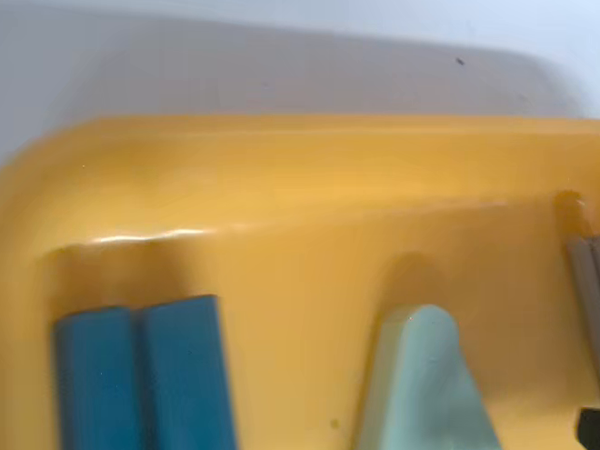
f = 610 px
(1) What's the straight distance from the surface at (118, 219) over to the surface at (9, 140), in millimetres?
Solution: 51mm
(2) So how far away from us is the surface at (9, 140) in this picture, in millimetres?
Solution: 263mm
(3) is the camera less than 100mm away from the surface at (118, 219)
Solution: no
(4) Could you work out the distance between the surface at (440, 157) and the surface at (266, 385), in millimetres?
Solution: 121mm
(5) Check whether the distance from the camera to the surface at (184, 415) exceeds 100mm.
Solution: yes
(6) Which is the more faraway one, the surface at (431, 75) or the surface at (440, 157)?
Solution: the surface at (431, 75)
